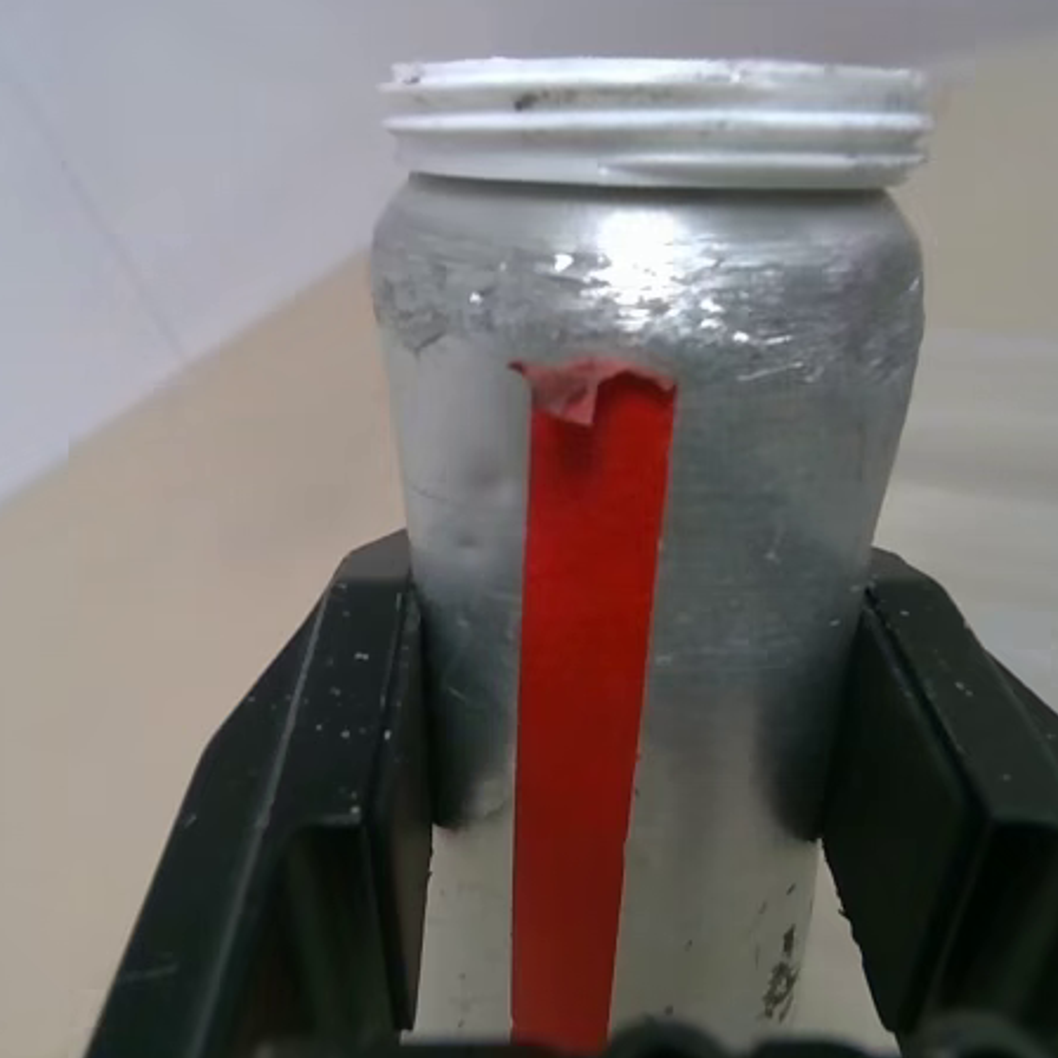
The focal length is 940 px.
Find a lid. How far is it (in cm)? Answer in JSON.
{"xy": [624, 121], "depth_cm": 5.8}
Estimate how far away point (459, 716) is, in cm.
7.6
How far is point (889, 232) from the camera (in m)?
0.064
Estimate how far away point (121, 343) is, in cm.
57.5
